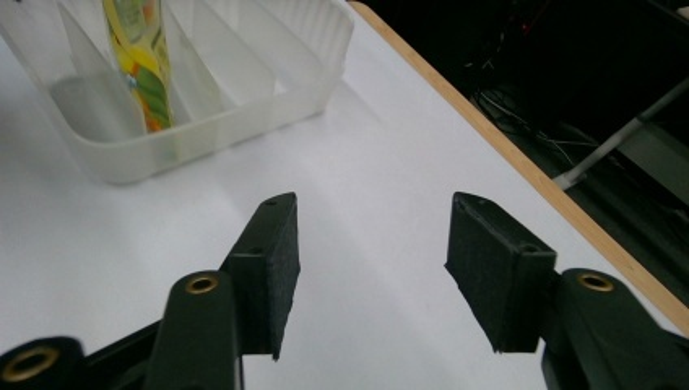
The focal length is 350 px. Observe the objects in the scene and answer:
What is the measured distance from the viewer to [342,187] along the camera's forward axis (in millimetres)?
311

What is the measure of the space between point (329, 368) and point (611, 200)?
5.643 ft

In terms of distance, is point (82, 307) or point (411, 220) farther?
point (411, 220)

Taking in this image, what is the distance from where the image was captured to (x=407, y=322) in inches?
10.03

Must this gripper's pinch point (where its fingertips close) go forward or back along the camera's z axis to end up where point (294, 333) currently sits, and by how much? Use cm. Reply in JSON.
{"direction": "forward", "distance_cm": 11.5}

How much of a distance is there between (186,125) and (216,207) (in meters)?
0.06

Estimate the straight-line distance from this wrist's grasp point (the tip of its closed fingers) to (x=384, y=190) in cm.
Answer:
21.3

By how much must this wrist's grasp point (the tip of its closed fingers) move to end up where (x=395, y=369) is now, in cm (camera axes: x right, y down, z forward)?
(2.5, 10.9, 12.0)

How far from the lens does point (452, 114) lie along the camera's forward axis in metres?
0.43

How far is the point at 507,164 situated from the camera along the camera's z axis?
407 mm

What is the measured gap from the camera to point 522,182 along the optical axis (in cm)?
39.5

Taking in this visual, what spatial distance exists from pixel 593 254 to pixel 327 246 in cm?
28.5

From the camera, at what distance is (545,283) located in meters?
0.07

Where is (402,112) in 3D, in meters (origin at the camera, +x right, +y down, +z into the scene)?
(0.067, -0.094, 0.405)

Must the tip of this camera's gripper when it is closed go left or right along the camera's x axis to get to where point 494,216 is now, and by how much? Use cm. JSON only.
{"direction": "right", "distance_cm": 2.7}

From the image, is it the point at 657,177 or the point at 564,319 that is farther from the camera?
the point at 657,177

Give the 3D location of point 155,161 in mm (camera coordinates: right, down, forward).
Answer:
(-133, -23, 248)

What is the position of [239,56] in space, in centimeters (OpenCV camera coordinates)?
(-9.0, -12.0, 30.4)

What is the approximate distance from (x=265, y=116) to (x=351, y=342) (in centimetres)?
18.7

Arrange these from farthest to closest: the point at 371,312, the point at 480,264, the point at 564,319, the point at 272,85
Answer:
the point at 272,85 → the point at 371,312 → the point at 480,264 → the point at 564,319

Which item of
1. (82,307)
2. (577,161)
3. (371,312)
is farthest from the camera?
(577,161)

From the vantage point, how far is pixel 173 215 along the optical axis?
9.85 inches

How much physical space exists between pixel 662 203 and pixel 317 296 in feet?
6.17

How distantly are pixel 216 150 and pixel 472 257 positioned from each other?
0.25 meters

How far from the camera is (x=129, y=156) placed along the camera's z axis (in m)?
0.23

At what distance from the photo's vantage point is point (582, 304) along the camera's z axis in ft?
0.20

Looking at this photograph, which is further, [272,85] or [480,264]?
[272,85]
